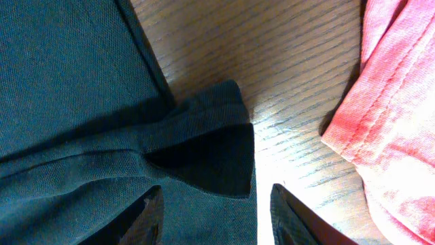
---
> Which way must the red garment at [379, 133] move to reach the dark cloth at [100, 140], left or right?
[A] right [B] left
[B] left
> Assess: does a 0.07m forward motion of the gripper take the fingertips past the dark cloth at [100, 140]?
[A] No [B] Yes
[B] Yes
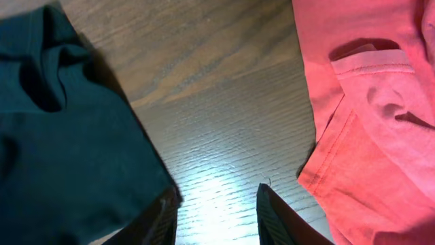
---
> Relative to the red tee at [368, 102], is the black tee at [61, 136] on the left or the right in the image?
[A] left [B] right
[A] left
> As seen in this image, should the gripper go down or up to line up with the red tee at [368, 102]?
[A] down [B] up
[B] up
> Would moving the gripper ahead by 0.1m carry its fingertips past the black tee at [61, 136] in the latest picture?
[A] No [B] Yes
[A] No
